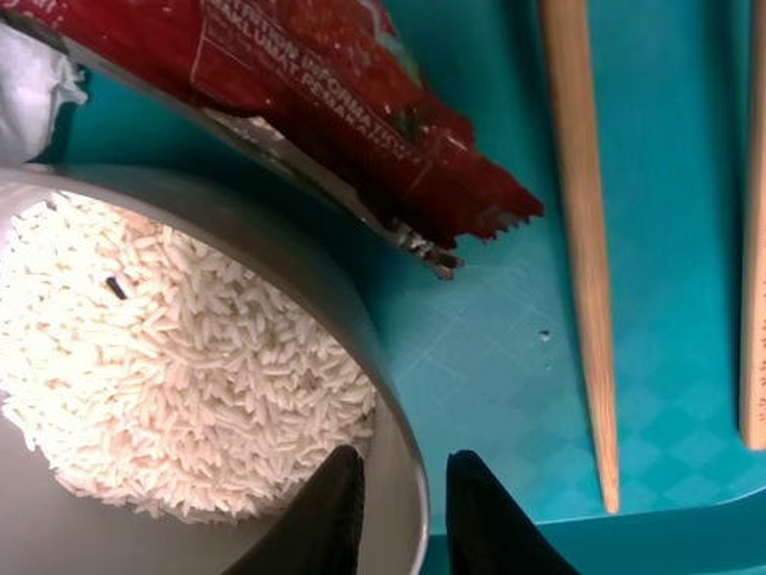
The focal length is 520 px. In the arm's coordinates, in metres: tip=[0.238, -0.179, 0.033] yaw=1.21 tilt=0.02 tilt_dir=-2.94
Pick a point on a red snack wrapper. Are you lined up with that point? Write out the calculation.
Red snack wrapper: at (300, 63)
Where the gripper would land: (405, 357)
Error right in the image ≈ -0.016 m
Error up in the image ≈ 0.069 m
Image right, in the arm's axes = (cos(yaw), sin(yaw)) = (cos(1.21), sin(1.21)) = (0.353, 0.936)
Image up, in the arm's axes = (-sin(yaw), cos(yaw)) = (-0.936, 0.353)
Move = error right × image right + error up × image up = -0.016 × (0.353, 0.936) + 0.069 × (-0.936, 0.353) = (-0.070, 0.009) m
Goal = tip + move = (0.238, -0.179) + (-0.070, 0.009) = (0.168, -0.170) m
Length of the move = √((-0.070)² + 0.009²) = 0.071 m
Lined up (within 0.02 m)? 0.071 ≥ 0.02, so no
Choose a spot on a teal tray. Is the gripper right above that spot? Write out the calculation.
Teal tray: at (730, 510)
Where the gripper would land: (405, 357)
Error right in the image ≈ 0.095 m
Error up in the image ≈ -0.051 m
Image right, in the arm's axes = (cos(yaw), sin(yaw)) = (cos(1.21), sin(1.21)) = (0.353, 0.936)
Image up, in the arm's axes = (-sin(yaw), cos(yaw)) = (-0.936, 0.353)
Move = error right × image right + error up × image up = 0.095 × (0.353, 0.936) + (-0.051) × (-0.936, 0.353) = (0.081, 0.071) m
Goal = tip + move = (0.238, -0.179) + (0.081, 0.071) = (0.319, -0.108) m
Length of the move = √(0.081² + 0.071²) = 0.108 m
Lined up (within 0.02 m)? 0.108 ≥ 0.02, so no
